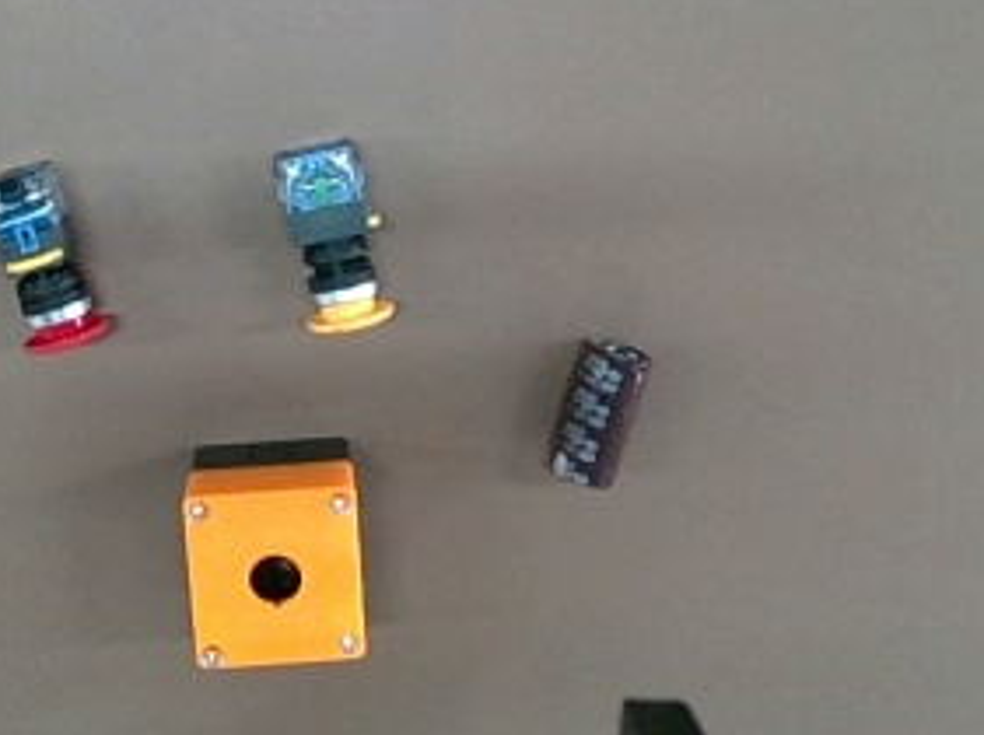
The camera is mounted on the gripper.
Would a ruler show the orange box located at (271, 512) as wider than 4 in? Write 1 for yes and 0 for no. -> 0
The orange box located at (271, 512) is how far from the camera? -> Around 56.1 cm.
